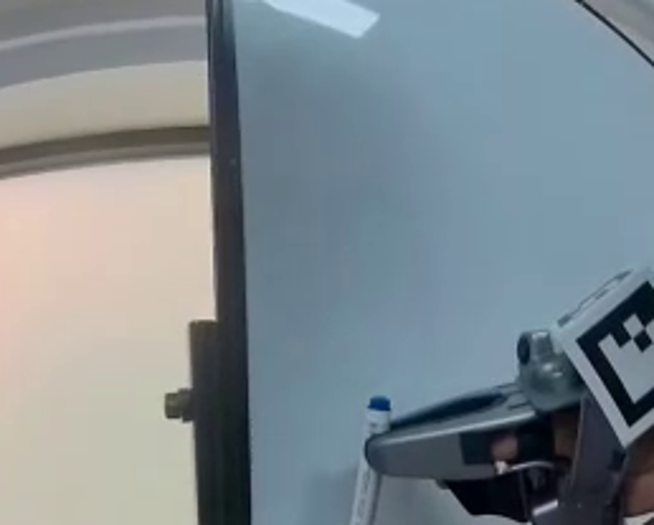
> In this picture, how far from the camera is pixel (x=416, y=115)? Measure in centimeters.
That's 36.6 centimeters.
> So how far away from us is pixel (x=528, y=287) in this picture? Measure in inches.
Maybe 15.2 inches.
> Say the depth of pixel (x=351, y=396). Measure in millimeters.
Close to 280 millimeters.
